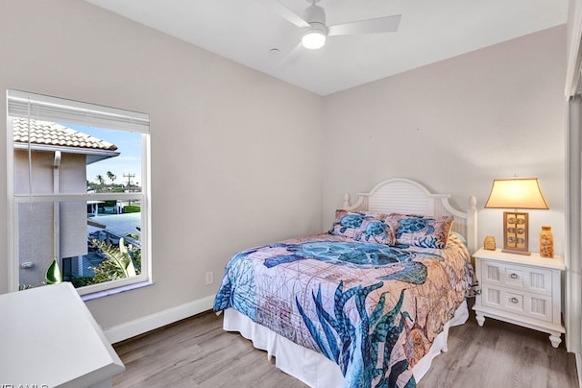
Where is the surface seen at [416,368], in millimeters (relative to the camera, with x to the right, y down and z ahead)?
(801, 1114, 1827)

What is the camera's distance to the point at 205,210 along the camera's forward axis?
294cm

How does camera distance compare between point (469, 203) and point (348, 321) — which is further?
point (469, 203)

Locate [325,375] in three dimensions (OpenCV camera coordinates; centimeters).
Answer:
(21, 114, 178)

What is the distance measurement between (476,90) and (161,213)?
337 cm

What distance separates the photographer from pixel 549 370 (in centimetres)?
198

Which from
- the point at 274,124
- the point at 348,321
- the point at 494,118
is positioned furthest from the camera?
the point at 274,124

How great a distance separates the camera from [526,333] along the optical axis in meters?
2.48

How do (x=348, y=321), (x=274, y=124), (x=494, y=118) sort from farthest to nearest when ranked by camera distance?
(x=274, y=124), (x=494, y=118), (x=348, y=321)

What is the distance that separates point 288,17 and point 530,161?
254 cm

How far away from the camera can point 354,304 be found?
5.24 ft

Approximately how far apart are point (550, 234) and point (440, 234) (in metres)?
0.87

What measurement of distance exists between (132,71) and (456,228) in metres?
3.49

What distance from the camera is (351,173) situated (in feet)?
13.2

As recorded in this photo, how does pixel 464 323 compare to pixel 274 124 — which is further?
pixel 274 124

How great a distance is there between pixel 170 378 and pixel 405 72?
151 inches

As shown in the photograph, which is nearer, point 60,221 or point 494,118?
point 60,221

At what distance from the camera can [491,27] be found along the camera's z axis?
2549 millimetres

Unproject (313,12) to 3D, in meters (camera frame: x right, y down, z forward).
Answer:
(0.16, -1.31, 2.06)

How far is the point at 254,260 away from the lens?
7.59ft

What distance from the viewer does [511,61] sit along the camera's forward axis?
2779mm

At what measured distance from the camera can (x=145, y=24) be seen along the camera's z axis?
2493mm

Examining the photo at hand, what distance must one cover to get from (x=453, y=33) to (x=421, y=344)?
8.66ft
